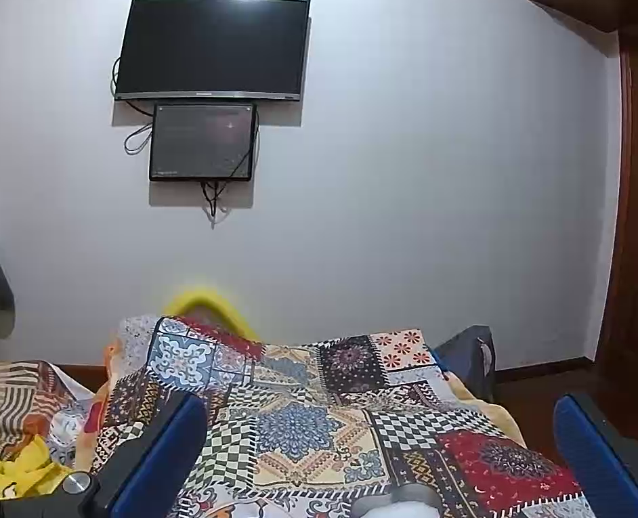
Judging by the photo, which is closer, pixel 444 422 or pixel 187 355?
pixel 444 422

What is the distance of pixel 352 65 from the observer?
1577 mm

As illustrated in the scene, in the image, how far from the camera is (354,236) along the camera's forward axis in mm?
1698

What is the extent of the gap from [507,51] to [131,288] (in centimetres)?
198.4

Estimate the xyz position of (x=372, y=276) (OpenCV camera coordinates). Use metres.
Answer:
(0.223, 0.073, 1.738)

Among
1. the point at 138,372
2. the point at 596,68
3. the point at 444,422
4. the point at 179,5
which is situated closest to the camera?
the point at 444,422

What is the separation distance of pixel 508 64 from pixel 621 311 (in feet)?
4.667

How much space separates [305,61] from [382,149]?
0.486m

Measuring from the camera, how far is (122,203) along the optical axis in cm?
151.3

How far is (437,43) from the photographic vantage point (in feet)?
5.301

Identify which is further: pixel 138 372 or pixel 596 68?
pixel 596 68

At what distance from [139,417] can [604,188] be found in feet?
7.770

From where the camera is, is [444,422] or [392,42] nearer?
[444,422]

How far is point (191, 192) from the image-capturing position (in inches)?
61.36

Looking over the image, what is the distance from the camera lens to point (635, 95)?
162.4 centimetres

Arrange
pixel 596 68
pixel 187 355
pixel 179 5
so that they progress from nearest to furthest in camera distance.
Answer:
pixel 187 355 < pixel 179 5 < pixel 596 68

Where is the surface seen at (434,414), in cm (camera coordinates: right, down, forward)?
(19.0, 26.3, 64.7)

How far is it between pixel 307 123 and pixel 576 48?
1552mm

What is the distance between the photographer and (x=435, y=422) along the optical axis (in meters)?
0.621

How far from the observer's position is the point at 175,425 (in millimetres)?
95

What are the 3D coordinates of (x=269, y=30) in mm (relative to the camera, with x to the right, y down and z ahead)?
(-217, -883, 1437)

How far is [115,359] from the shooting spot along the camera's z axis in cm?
81.4

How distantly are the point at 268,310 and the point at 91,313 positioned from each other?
0.766m
